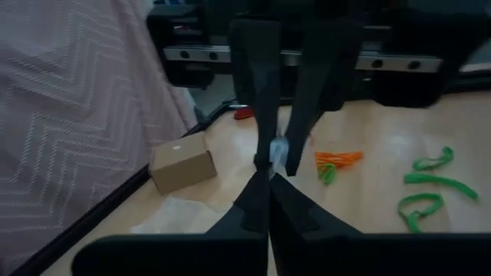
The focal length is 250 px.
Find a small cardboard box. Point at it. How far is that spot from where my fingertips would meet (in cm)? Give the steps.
Where the fingertips would meet: at (270, 183), depth ≈ 11.0 cm
Small cardboard box: at (181, 162), depth ≈ 41.6 cm
Ahead = object depth - fingertip depth = 41.6 - 11.0 = 30.6 cm
Right of the fingertips ≈ -12.0 cm
Down from the fingertips ≈ 1.8 cm
Straight-line distance = sqrt(ahead^2 + right^2 + down^2) = sqrt(30.6^2 + (-12.0)^2 + 1.8^2) = 32.9 cm
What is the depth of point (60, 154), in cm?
90.2
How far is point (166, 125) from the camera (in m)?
1.35
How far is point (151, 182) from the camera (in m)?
0.48
